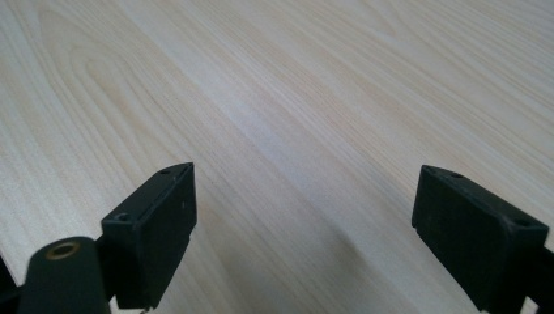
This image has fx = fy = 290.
Q1. What's the camera depth reading for the spot at (433, 301) in centimetres?
A1. 11.8 centimeters

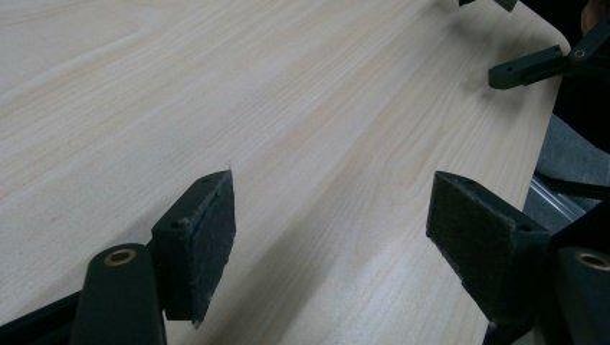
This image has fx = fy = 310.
Q2. What's the camera depth reading for the spot at (384, 276) in centimetres?
A2. 14.4 centimeters

